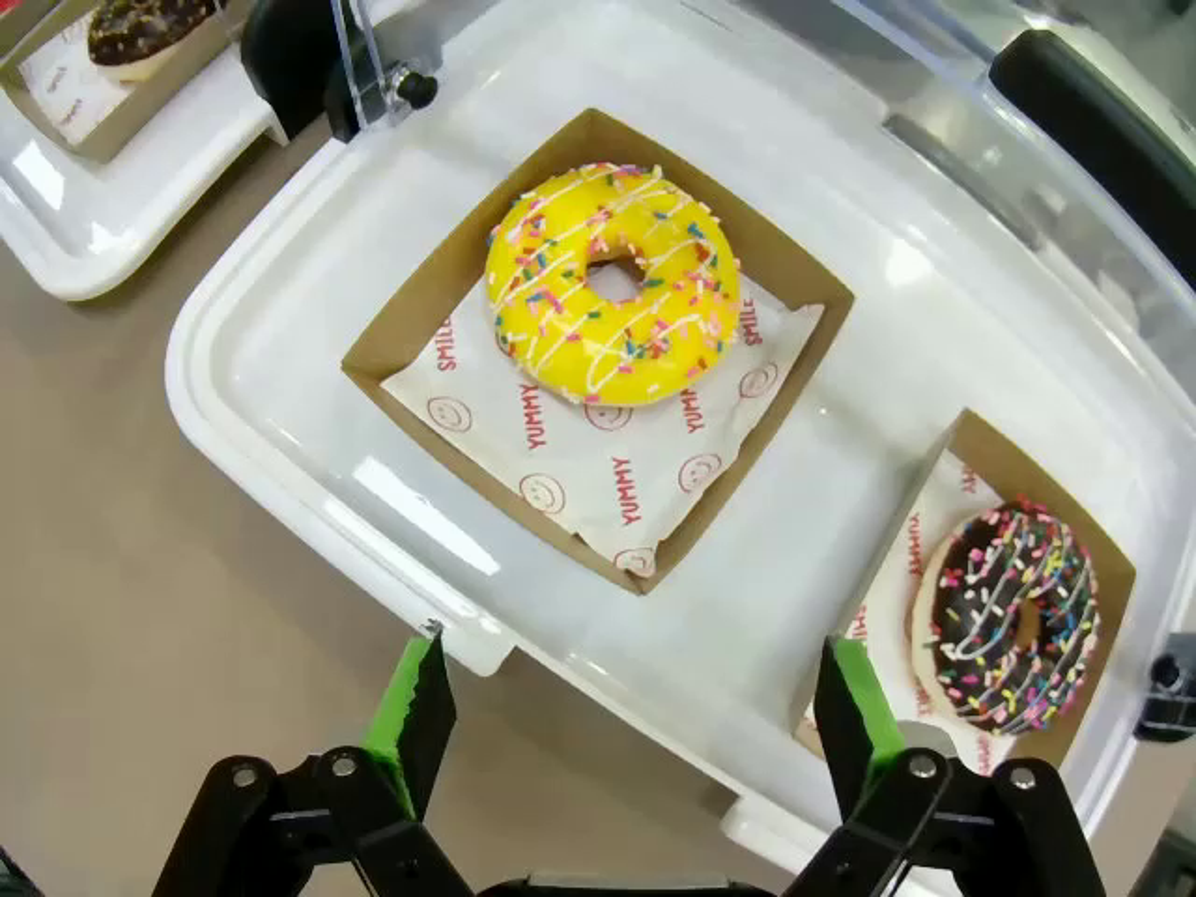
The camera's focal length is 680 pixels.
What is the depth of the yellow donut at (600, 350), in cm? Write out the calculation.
True size ~ 9.0 cm
Edge pixels: (488, 284), (739, 284)
Size in pixels = 739 - 488 = 251 px
Depth = focal length * true size / size in pixels = 680 * 9.0 / 251 = 24.4 cm
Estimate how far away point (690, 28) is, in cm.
29.3
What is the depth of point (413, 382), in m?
0.249
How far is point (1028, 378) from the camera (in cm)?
28.1
